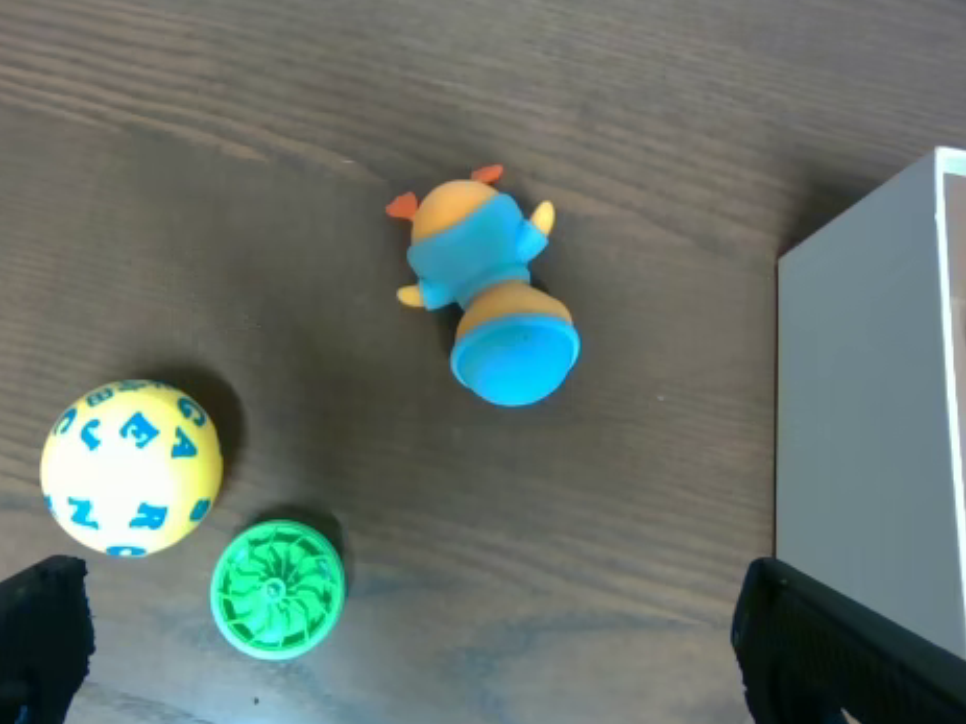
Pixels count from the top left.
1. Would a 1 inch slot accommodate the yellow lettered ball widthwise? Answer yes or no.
no
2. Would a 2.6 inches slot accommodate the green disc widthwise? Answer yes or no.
yes
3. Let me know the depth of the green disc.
The image puts the green disc at a depth of 10.2 inches.
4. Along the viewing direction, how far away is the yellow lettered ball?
From the viewpoint of this photo, the yellow lettered ball is 9.2 inches away.
